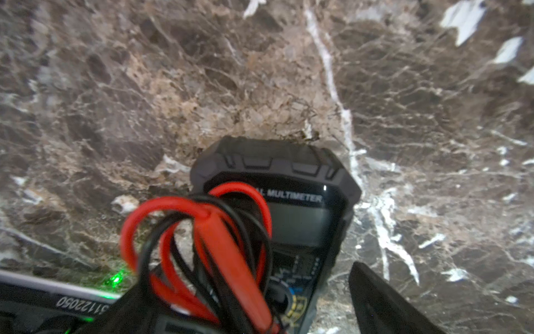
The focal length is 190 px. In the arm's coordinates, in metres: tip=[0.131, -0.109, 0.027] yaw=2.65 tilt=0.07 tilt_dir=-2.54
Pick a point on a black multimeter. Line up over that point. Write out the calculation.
Black multimeter: pixel (310, 191)
Going straight down, the gripper lands at: (261, 272)
Offset right in the image ≈ 0.018 m
Offset up in the image ≈ 0.049 m
Image right, in the arm's axes = (cos(yaw), sin(yaw)) = (cos(2.65), sin(2.65)) = (-0.882, 0.472)
Image up, in the arm's axes = (-sin(yaw), cos(yaw)) = (-0.472, -0.882)
Move = offset right × image right + offset up × image up = 0.018 × (-0.882, 0.472) + 0.049 × (-0.472, -0.882) = (-0.039, -0.035) m
Target = tip + move = (0.131, -0.109) + (-0.039, -0.035) = (0.092, -0.144) m
Distance to move = √((-0.039)² + (-0.035)²) = 0.052 m
Lined up to begin with (within 0.02 m)? 0.052 ≥ 0.02, so no
